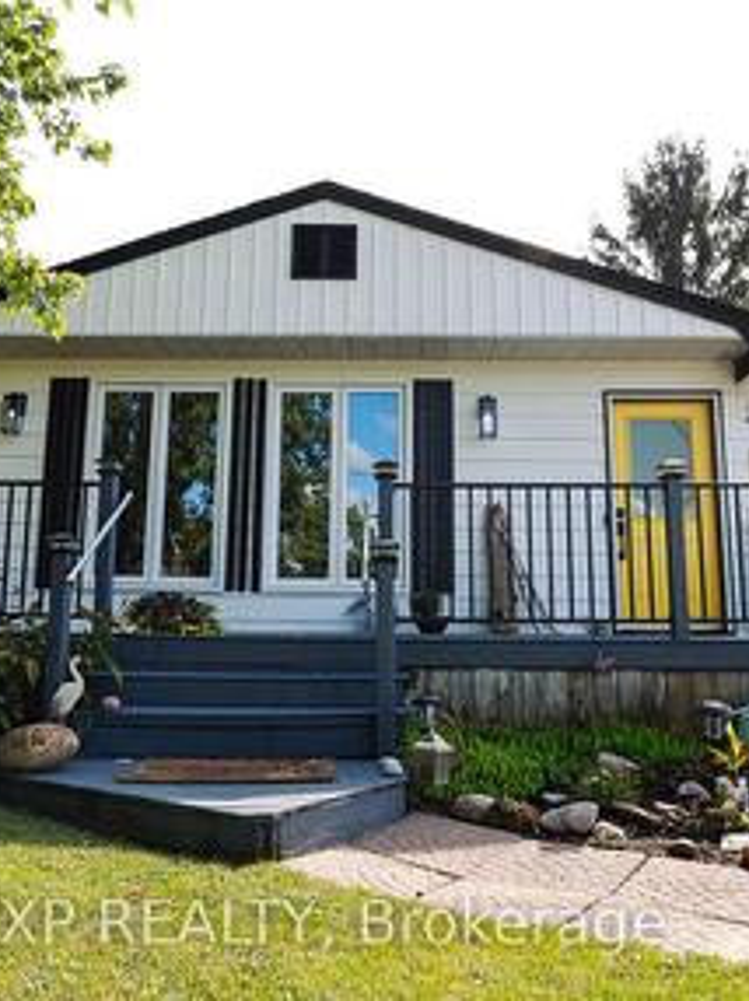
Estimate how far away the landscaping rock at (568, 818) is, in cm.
394.2
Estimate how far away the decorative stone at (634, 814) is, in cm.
404.9
